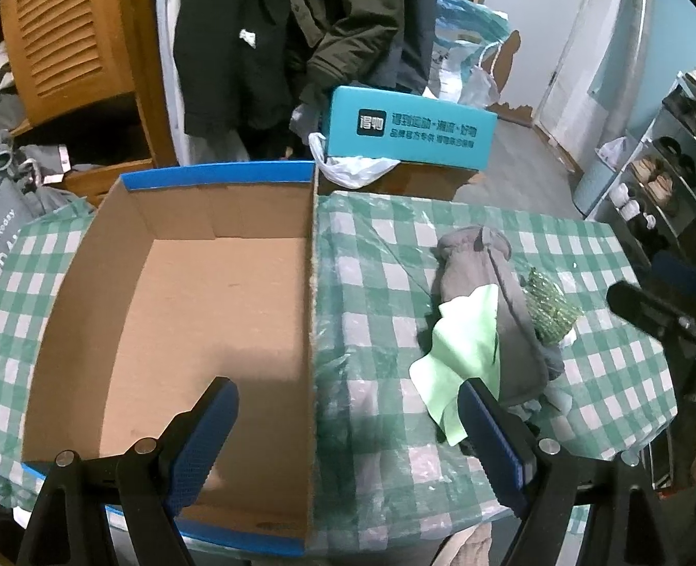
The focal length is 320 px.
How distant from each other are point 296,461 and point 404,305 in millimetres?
196

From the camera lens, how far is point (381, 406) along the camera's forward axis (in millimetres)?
270

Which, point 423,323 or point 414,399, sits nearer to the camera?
point 414,399

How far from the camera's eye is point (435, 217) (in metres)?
0.416

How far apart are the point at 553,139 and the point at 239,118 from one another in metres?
1.797

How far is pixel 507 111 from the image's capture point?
151.6 cm

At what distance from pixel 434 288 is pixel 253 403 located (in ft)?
0.780

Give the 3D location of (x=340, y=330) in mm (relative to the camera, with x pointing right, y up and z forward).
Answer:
(-7, -46, 304)

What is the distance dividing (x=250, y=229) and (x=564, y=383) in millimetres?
432

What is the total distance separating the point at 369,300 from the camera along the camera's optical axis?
33.1 cm

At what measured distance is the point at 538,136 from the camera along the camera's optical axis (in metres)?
1.536

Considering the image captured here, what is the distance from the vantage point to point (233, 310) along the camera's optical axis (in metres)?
0.312

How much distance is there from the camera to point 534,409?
274 mm

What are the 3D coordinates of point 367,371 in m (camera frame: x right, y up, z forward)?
(0.018, -0.082, 0.286)

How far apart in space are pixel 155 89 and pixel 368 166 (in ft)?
1.826

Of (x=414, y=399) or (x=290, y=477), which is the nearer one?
(x=290, y=477)

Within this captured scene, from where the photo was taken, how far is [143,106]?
541 millimetres

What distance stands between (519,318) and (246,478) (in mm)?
295

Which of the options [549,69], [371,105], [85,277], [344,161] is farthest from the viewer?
[549,69]

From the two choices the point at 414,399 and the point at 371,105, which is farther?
the point at 371,105

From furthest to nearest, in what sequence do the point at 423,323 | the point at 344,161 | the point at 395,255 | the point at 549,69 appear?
the point at 549,69, the point at 344,161, the point at 395,255, the point at 423,323

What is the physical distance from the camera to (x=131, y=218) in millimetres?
296

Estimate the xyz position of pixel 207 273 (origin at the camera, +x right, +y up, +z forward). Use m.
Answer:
(-0.160, 0.011, 0.334)
